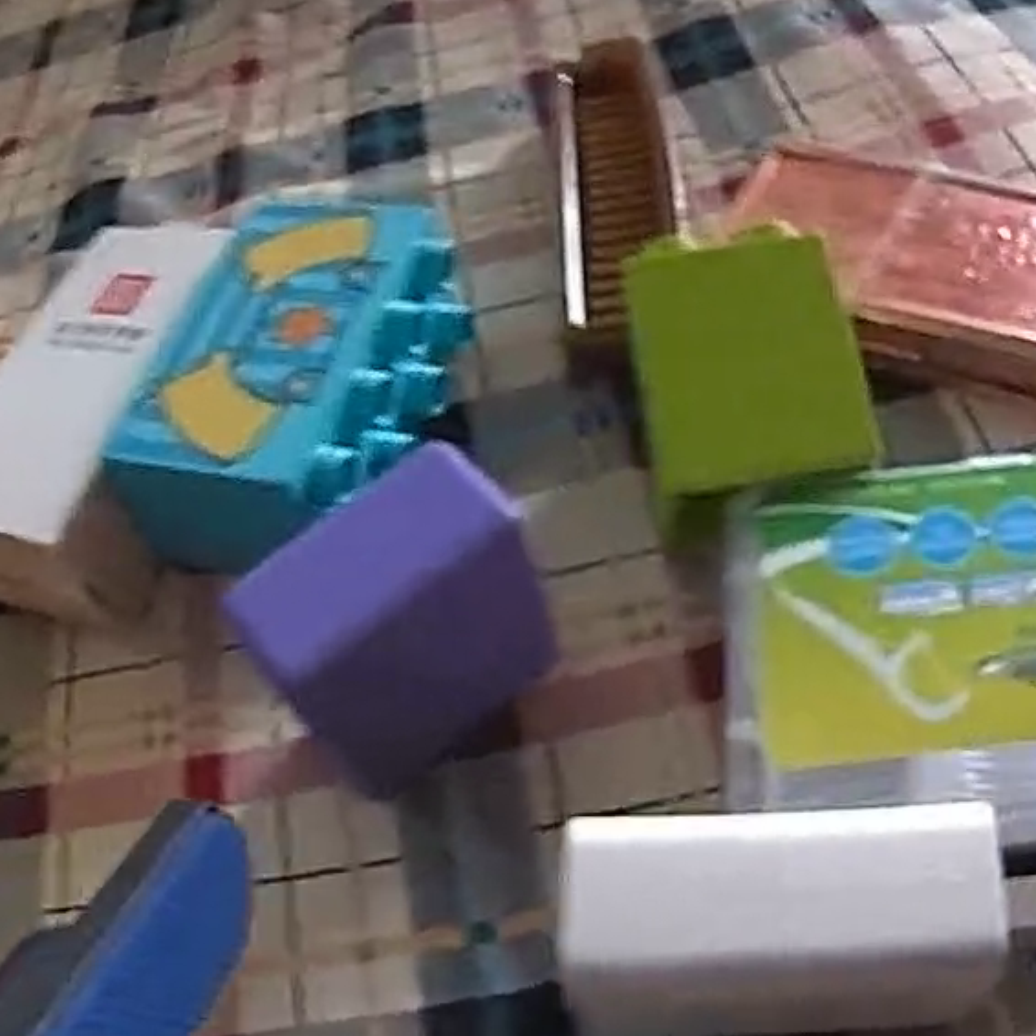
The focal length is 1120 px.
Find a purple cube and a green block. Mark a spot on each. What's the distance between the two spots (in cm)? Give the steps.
Purple cube: pixel (394, 625), depth ≈ 13.4 cm
Green block: pixel (747, 383), depth ≈ 15.6 cm
Offset across the image ≈ 5.5 cm
Depth offset = 15.6 - 13.4 = 2.2 cm
Straight-line distance = √(offset across the image² + depth offset²) = √(5.5² + 2.2²) = 5.9 cm
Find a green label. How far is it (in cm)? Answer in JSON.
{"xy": [1022, 639], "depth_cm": 13.5}
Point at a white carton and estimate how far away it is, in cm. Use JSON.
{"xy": [61, 392], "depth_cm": 17.6}
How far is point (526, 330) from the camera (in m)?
0.21
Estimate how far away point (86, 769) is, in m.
0.16
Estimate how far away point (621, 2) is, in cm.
27.6
